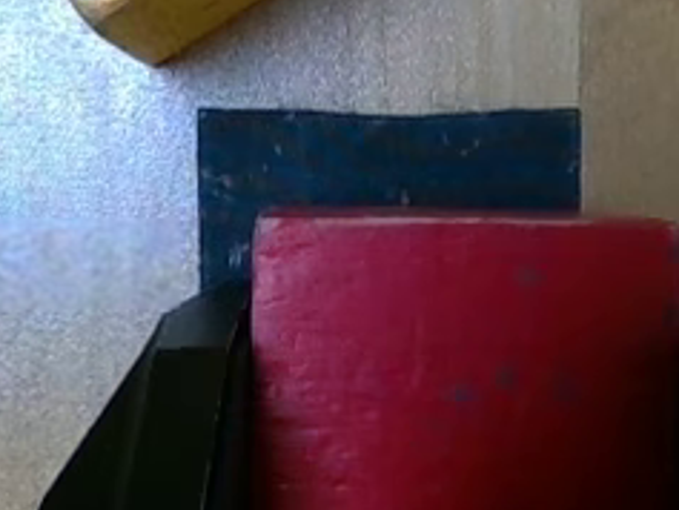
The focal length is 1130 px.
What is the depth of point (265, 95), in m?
0.14
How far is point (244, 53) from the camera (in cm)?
14.2
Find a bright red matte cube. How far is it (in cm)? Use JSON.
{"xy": [462, 425], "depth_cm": 11.0}
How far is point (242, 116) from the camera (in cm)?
14.2
